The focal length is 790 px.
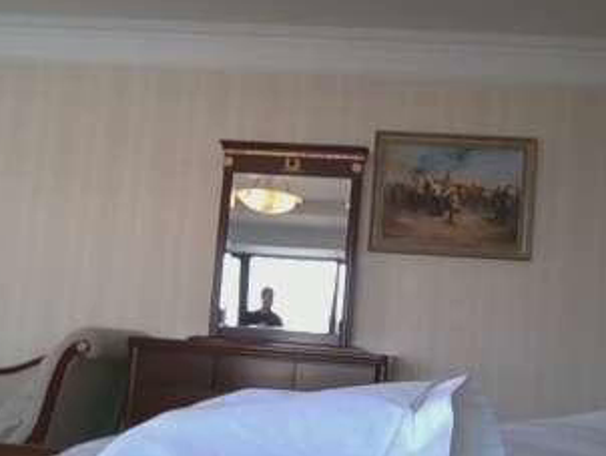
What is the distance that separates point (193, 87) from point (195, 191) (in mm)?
535

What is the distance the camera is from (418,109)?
3.939 metres

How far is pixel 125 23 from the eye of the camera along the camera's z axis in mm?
4240

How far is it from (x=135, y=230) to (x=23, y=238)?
1.941 feet

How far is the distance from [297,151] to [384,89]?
1.750 feet

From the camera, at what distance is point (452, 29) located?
388.0 centimetres

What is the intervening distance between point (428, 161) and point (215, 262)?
1.149 meters

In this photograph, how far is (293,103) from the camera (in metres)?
4.060

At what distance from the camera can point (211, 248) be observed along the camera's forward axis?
4017 mm

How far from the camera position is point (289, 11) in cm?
389.2

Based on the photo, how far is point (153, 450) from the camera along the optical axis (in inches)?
17.33

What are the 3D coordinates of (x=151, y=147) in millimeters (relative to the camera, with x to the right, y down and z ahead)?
(-754, -396, 4160)

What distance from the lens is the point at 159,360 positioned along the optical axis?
3.486 metres

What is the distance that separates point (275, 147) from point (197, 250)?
2.104ft

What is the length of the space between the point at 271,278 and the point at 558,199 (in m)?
1.440

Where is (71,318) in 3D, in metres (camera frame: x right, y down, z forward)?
(-1.155, 0.460, 4.086)

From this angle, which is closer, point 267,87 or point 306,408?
point 306,408

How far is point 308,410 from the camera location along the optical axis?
0.500m

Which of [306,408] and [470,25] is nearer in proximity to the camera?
[306,408]

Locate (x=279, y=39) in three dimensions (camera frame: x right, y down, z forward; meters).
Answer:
(-0.106, -0.940, 4.124)
